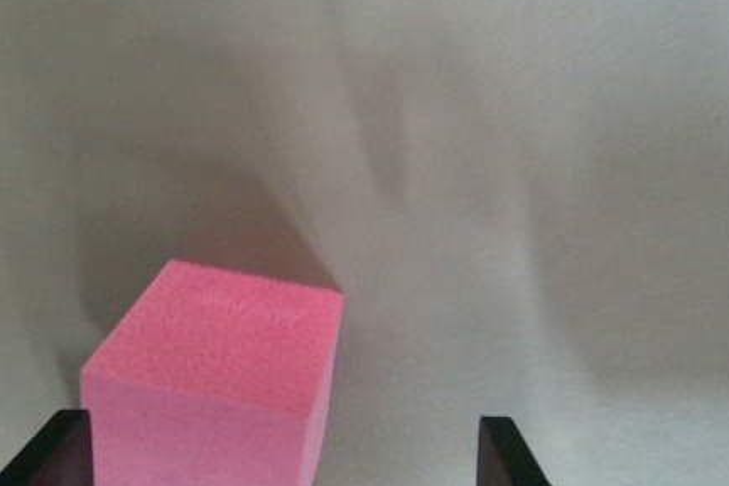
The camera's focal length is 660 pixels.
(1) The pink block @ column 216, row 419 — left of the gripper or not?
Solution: yes
